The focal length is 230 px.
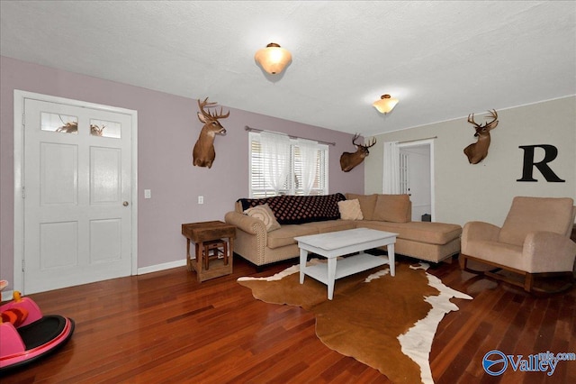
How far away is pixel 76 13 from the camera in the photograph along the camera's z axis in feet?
5.70

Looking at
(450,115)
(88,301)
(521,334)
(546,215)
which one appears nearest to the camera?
(521,334)

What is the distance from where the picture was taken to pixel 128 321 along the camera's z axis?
198 cm

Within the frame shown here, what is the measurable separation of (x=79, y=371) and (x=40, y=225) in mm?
1912

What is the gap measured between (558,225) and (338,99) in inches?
122

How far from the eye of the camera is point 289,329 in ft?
6.11

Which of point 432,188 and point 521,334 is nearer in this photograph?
point 521,334

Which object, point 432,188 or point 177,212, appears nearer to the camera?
point 177,212

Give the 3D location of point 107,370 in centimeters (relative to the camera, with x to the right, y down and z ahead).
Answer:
(-113, 111, 146)

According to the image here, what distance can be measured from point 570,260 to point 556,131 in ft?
6.57

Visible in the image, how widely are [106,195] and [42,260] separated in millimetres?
896

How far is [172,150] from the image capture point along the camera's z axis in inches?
129

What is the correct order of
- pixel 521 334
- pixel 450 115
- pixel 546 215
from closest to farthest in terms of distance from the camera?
pixel 521 334 → pixel 546 215 → pixel 450 115

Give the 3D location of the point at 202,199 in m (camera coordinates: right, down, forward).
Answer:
(-1.31, 0.12, 3.54)

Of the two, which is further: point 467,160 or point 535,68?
point 467,160

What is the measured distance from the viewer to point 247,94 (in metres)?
3.25

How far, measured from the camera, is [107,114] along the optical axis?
2850 mm

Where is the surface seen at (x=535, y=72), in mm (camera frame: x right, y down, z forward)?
(2779, -1342, 2619)

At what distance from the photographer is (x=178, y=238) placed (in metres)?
3.35

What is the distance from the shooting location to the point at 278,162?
14.3 ft

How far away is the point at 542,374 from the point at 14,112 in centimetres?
484

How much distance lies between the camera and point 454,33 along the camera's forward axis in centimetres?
196

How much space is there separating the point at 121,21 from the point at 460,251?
4.69 m
